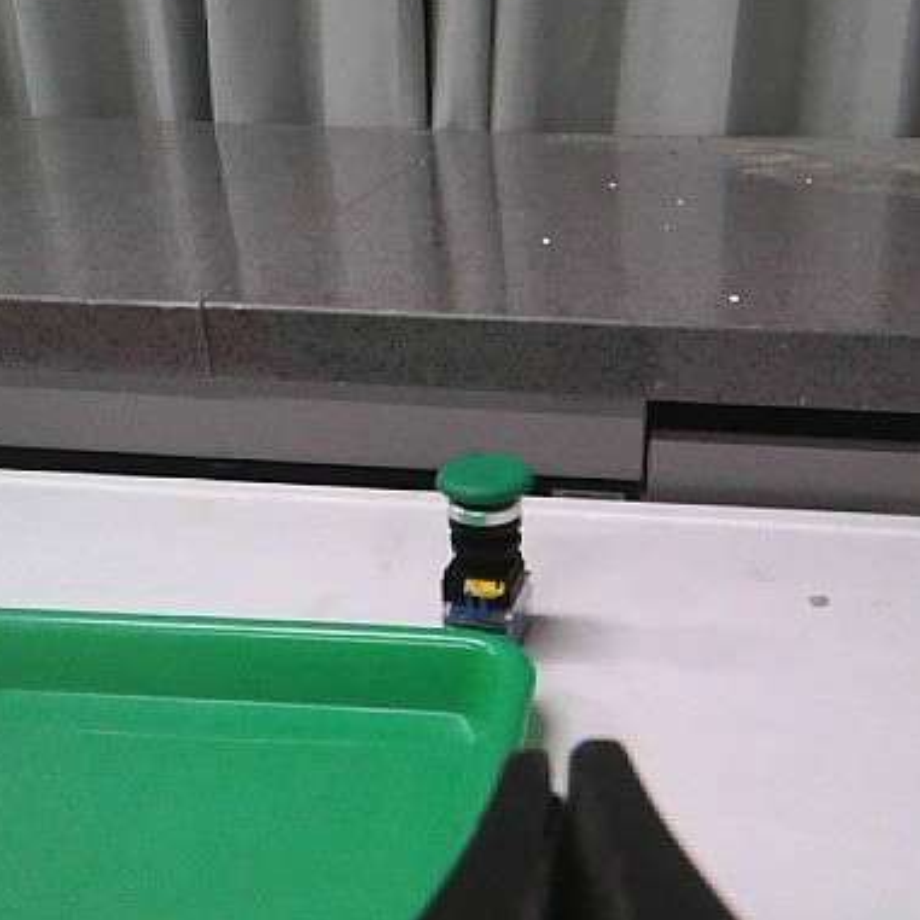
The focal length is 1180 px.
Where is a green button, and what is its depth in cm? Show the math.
Pixel: (484, 479)
Edge pixels: (438, 481), (532, 481)
Size in pixels = 532 - 438 = 94 px
True size ≈ 3.6 cm
Distance = focal length * true size / size in pixels = 1180 * 3.6 / 94 = 45.2 cm
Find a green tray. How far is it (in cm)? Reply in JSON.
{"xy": [109, 853], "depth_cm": 37.5}
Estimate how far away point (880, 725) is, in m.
0.435
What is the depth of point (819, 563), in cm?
54.7
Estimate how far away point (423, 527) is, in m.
0.586
